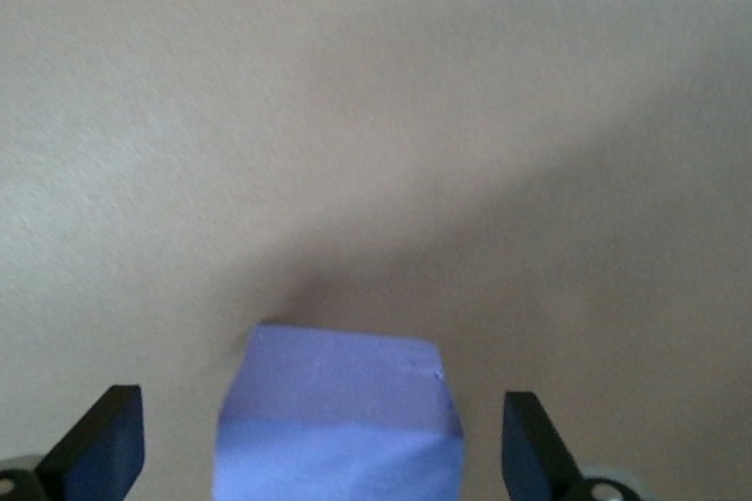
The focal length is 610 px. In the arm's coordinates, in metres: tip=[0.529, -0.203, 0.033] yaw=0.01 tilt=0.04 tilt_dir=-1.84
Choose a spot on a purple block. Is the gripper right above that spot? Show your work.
Purple block: at (337, 470)
Where the gripper would land: (323, 423)
Error right in the picture ≈ 0.005 m
Error up in the picture ≈ -0.002 m
Picture right, in the arm's axes = (cos(yaw), sin(yaw)) = (cos(0.01), sin(0.01)) = (1.000, 0.010)
Picture up, in the arm's axes = (-sin(yaw), cos(yaw)) = (-0.010, 1.000)
Move = error right × picture right + error up × picture up = 0.005 × (1.000, 0.010) + (-0.002) × (-0.010, 1.000) = (0.005, -0.002) m
Goal = tip + move = (0.529, -0.203) + (0.005, -0.002) = (0.534, -0.205) m
Distance to move = √(0.005² + (-0.002)²) = 0.005 m
Lined up (within 0.02 m)? 0.005 < 0.02, so yes
